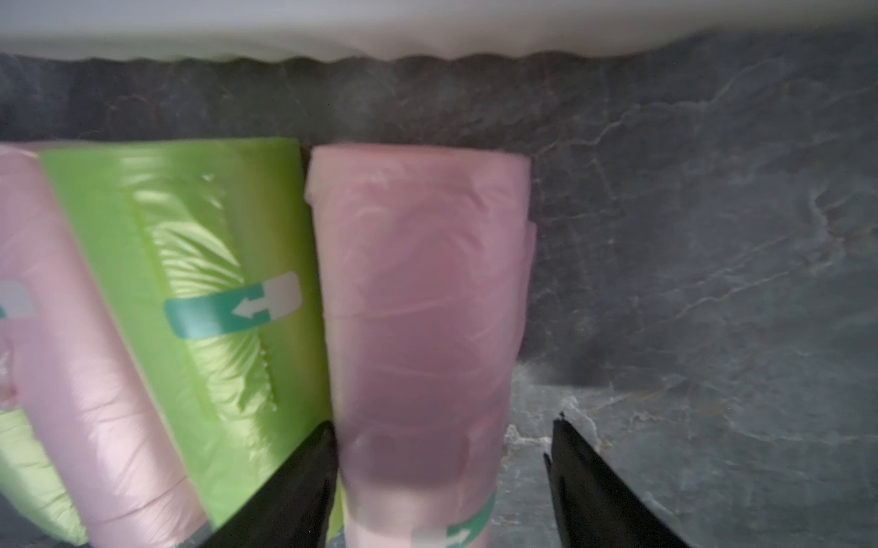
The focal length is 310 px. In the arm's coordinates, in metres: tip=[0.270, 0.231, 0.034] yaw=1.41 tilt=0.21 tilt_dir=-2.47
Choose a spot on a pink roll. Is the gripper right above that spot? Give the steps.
Pink roll: pixel (83, 398)
Going straight down, the gripper lands at: (441, 443)
Offset right in the image: about -0.098 m
Offset up in the image: about 0.019 m
Image right, in the arm's axes = (cos(yaw), sin(yaw)) = (cos(1.41), sin(1.41)) = (0.160, 0.987)
Image up, in the arm's axes = (-sin(yaw), cos(yaw)) = (-0.987, 0.160)
Move = offset right * image right + offset up * image up = -0.098 * (0.160, 0.987) + 0.019 * (-0.987, 0.160) = (-0.034, -0.094) m
Target = tip + move = (0.270, 0.231) + (-0.034, -0.094) = (0.236, 0.137) m
Length of the move = sqrt((-0.034)^2 + (-0.094)^2) = 0.100 m
Lined up (within 0.02 m)? 0.100 >= 0.02, so no
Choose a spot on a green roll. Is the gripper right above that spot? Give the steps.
Green roll: pixel (190, 215)
Going straight down, the gripper lands at: (441, 443)
Offset right in the image: about -0.051 m
Offset up in the image: about 0.068 m
Image right, in the arm's axes = (cos(yaw), sin(yaw)) = (cos(1.41), sin(1.41)) = (0.160, 0.987)
Image up, in the arm's axes = (-sin(yaw), cos(yaw)) = (-0.987, 0.160)
Move = offset right * image right + offset up * image up = -0.051 * (0.160, 0.987) + 0.068 * (-0.987, 0.160) = (-0.075, -0.039) m
Target = tip + move = (0.270, 0.231) + (-0.075, -0.039) = (0.195, 0.192) m
Length of the move = sqrt((-0.075)^2 + (-0.039)^2) = 0.085 m
Lined up (within 0.02 m)? 0.085 >= 0.02, so no
